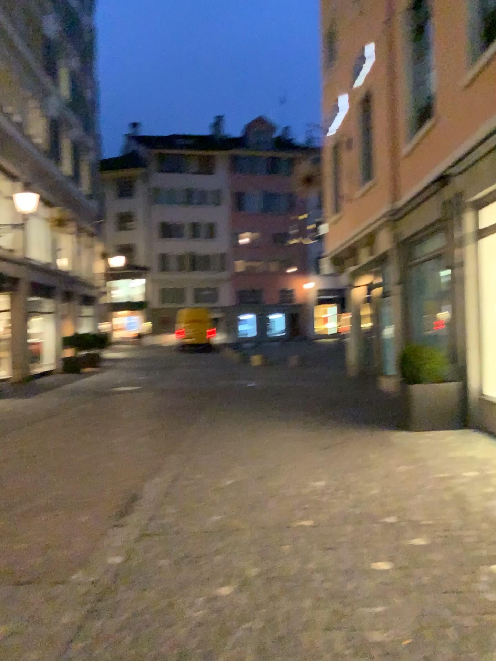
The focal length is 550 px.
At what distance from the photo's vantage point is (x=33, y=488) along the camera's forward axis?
4.65 metres

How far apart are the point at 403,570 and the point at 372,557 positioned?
210 millimetres

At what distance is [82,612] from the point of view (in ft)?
8.80

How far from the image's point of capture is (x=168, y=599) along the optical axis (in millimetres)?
2770

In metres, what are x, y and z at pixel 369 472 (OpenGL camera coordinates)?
(1.07, -1.31, -4.79)

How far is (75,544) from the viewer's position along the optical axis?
352 cm

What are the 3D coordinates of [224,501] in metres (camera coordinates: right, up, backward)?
(-0.17, -1.37, -4.23)

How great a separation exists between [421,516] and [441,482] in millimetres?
844

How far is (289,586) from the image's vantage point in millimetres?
2807

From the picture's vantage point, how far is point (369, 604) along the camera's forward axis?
2.59m

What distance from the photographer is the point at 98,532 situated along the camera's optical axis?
3.72 meters

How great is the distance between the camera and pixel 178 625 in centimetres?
255

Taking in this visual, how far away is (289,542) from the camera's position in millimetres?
3354

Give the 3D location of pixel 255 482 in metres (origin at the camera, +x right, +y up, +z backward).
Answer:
(0.07, -1.35, -4.62)
